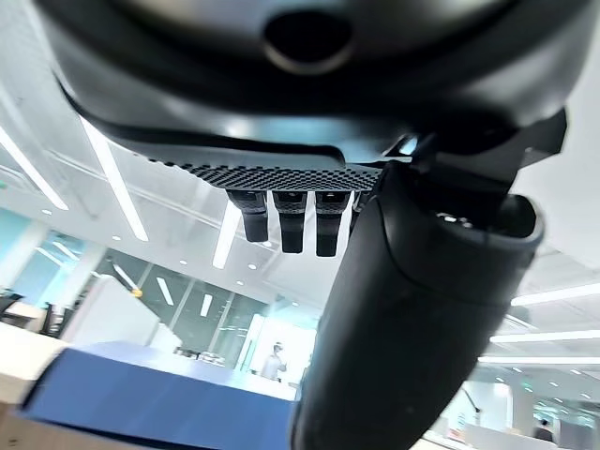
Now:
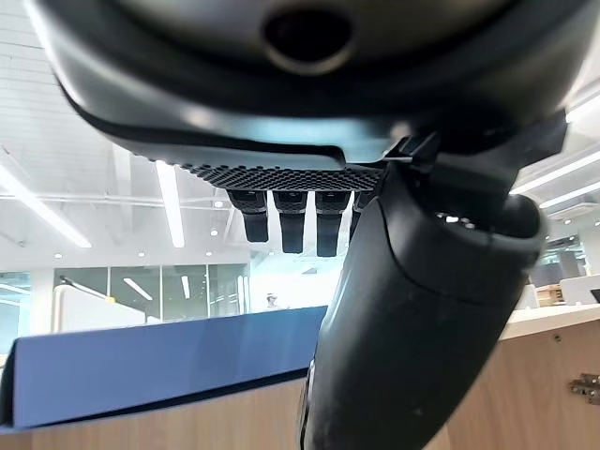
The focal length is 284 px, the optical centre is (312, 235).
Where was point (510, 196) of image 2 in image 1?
on the gripper
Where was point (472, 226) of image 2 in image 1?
on the gripper
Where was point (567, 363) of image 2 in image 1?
out of view
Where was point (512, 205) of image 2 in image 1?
on the gripper
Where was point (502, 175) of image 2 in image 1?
on the gripper
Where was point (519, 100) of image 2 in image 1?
on the gripper
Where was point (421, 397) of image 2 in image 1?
on the gripper
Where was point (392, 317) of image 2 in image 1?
on the gripper
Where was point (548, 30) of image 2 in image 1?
on the gripper
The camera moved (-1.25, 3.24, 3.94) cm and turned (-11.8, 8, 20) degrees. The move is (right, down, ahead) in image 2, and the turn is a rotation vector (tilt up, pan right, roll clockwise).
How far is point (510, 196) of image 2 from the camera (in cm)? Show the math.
Match in image 1: it moves with the camera, so can't triangulate
Estimated depth: about 6.5 cm
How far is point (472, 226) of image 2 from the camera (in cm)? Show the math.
Match in image 1: it moves with the camera, so can't triangulate
Estimated depth: about 6.0 cm
